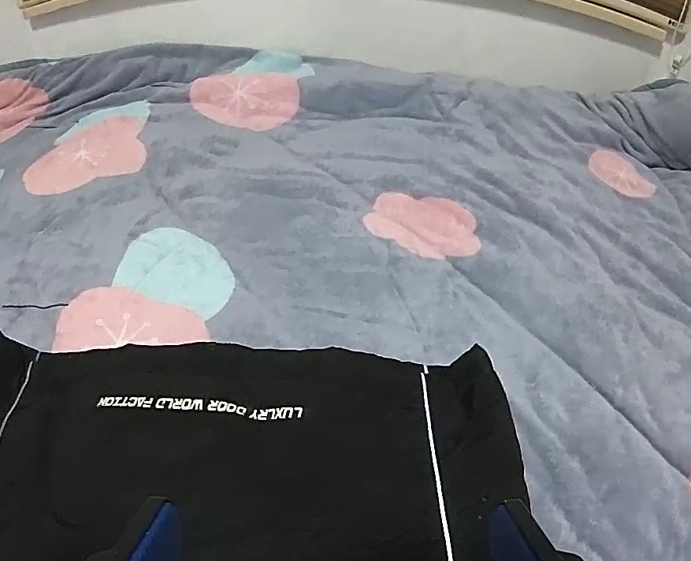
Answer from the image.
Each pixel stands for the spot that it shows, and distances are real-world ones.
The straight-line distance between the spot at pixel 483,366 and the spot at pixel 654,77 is 93.1 centimetres.
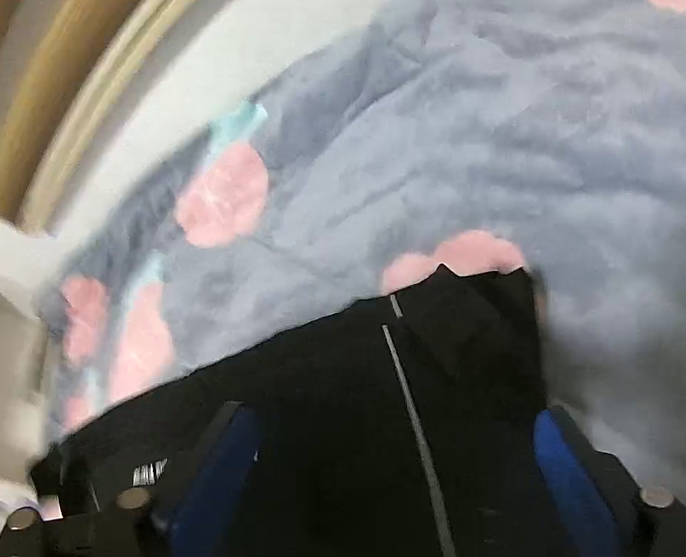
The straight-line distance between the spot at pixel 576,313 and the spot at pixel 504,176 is 13.4 centimetres.
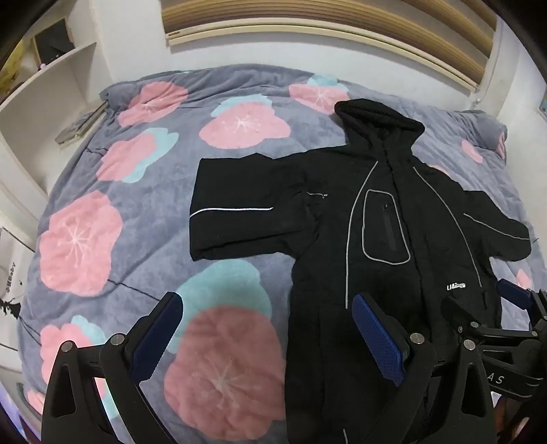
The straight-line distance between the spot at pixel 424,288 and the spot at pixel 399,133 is 45.5 centimetres.
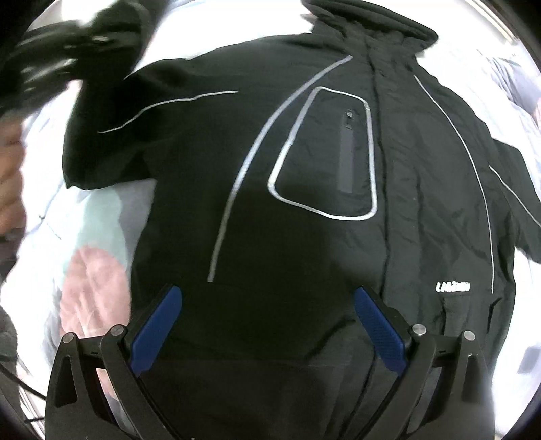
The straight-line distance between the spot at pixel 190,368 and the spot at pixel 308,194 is 21.1 centimetres.
